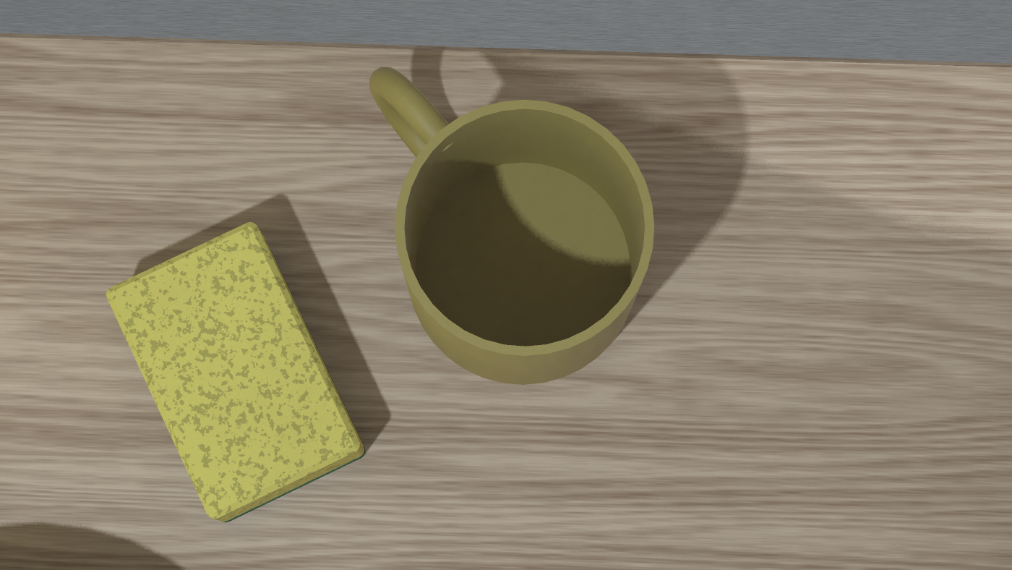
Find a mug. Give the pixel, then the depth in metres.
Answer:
[517,232], 0.822 metres

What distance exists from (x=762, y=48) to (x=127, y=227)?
0.719m

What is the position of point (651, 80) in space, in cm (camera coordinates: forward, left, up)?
(83.3, -5.2, 7.4)

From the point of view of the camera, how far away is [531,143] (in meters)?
0.791

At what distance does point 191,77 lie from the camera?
834 millimetres

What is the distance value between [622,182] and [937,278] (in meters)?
0.133

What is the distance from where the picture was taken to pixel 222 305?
0.787 m

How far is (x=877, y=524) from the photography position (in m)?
0.811

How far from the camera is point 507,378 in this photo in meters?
0.801

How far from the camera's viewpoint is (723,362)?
0.819m

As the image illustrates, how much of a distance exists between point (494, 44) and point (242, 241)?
0.697 metres

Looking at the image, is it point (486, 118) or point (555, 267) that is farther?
point (555, 267)

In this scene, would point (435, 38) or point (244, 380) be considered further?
point (435, 38)

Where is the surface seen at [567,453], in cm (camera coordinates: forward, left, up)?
(81.4, -2.2, -5.9)

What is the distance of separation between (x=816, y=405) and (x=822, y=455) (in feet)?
0.058

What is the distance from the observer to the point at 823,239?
2.707 feet

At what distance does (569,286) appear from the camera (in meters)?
0.819

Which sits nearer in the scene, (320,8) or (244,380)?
(244,380)
